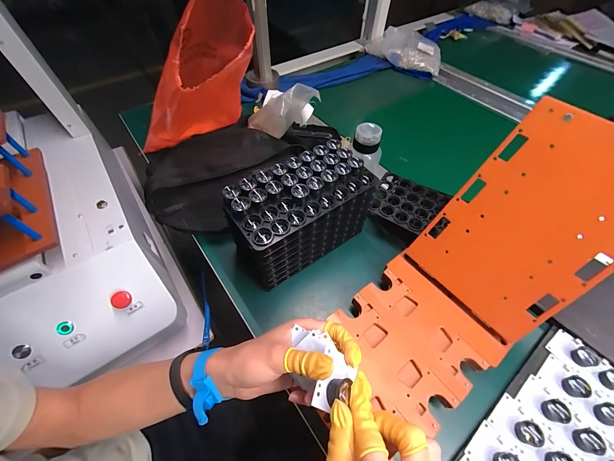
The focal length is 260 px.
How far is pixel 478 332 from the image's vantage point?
0.327m

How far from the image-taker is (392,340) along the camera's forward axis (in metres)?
0.321

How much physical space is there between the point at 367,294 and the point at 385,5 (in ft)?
3.095

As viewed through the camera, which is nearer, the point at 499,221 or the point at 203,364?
the point at 203,364

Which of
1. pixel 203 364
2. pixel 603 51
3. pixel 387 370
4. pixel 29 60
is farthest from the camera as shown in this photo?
pixel 603 51

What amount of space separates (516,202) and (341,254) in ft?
0.771

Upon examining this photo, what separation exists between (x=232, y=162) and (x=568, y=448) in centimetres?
59.2

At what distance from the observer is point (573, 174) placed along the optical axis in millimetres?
271

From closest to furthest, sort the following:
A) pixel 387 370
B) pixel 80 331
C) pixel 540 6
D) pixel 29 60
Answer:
1. pixel 387 370
2. pixel 80 331
3. pixel 29 60
4. pixel 540 6

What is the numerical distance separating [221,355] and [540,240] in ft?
1.204

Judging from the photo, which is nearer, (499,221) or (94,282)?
(499,221)

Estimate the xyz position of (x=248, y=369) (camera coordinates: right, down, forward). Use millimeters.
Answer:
(-55, 129, 242)

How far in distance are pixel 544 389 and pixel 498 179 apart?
0.851 ft

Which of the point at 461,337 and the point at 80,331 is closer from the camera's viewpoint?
the point at 461,337

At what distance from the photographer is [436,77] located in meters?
0.767

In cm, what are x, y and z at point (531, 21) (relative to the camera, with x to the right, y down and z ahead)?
(83.8, -78.1, 97.3)

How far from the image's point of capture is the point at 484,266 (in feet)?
1.058

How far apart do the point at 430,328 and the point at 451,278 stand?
7.1 centimetres

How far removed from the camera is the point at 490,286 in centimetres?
32.0

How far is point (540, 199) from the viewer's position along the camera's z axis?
288 millimetres

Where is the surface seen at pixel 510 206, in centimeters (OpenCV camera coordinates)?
(23.8, -2.8, 30.5)

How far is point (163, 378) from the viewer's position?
291mm

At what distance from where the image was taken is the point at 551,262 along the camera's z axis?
28.4cm
